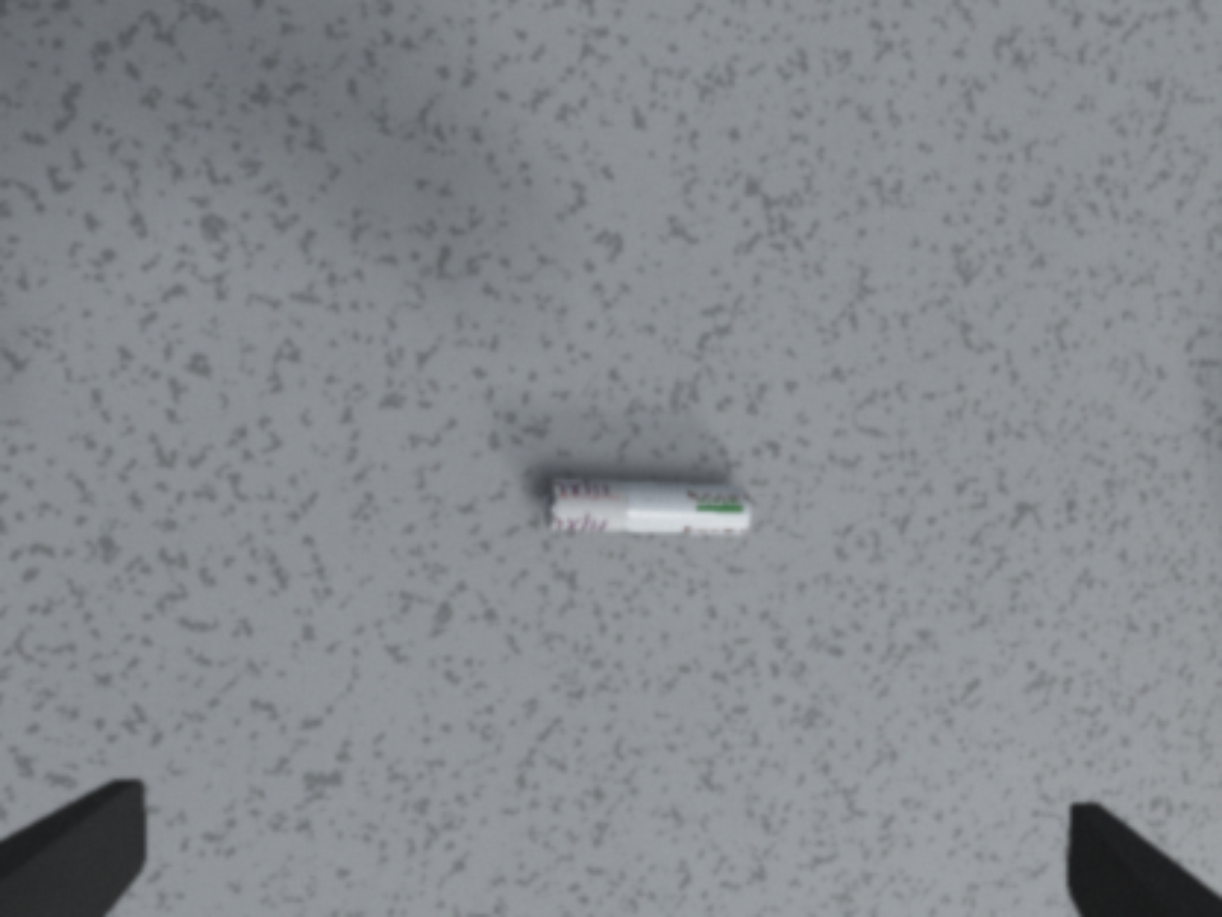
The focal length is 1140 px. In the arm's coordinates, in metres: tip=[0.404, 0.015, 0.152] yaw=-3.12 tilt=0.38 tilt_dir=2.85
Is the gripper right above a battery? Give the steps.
Battery: pixel (644, 506)
Going straight down, the gripper lands at: (455, 520)
Gap right in the image ≈ 0.038 m
Gap up in the image ≈ 0.003 m
Image right, in the arm's axes = (cos(yaw), sin(yaw)) = (cos(-3.12), sin(-3.12)) = (-1.000, -0.022)
Image up, in the arm's axes = (-sin(yaw), cos(yaw)) = (0.022, -1.000)
Move = gap right × image right + gap up × image up = 0.038 × (-1.000, -0.022) + 0.003 × (0.022, -1.000) = (-0.038, -0.004) m
Target = tip + move = (0.404, 0.015) + (-0.038, -0.004) = (0.366, 0.011) m
Length of the move = √((-0.038)² + (-0.004)²) = 0.038 m
Lined up (within 0.02 m)? 0.038 ≥ 0.02, so no
